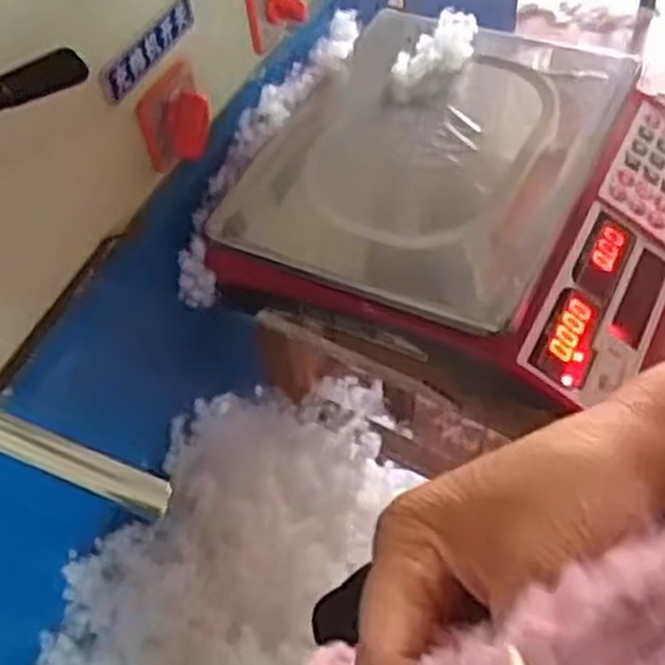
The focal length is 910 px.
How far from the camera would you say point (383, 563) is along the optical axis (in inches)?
10.93

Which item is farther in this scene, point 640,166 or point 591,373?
point 640,166

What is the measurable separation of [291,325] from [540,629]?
49.2cm

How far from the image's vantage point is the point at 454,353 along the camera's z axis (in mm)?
609

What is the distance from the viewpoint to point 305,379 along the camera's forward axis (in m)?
0.862

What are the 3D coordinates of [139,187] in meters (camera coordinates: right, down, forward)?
(-0.132, -0.099, 0.613)

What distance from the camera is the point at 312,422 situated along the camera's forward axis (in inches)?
32.80

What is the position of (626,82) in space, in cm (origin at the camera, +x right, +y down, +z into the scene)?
(22.9, -19.4, 70.4)

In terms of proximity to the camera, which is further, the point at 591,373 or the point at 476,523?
the point at 591,373

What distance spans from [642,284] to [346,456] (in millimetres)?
305

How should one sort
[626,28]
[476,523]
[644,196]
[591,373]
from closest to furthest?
[476,523], [591,373], [644,196], [626,28]

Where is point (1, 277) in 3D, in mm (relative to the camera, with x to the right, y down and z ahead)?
(-199, -33, 541)

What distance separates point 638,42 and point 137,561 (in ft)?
4.532

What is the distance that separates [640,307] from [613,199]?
8.1 cm

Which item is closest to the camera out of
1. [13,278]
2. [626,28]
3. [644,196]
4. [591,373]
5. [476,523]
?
[476,523]

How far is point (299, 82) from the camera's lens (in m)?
0.717

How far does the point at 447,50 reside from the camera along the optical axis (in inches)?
27.72

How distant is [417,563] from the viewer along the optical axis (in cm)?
27.4

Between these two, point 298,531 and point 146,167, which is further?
point 298,531

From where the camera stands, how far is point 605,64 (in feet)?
2.335

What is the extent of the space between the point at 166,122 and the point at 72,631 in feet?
1.210

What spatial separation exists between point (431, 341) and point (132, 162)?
0.765 feet

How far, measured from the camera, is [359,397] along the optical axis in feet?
2.760
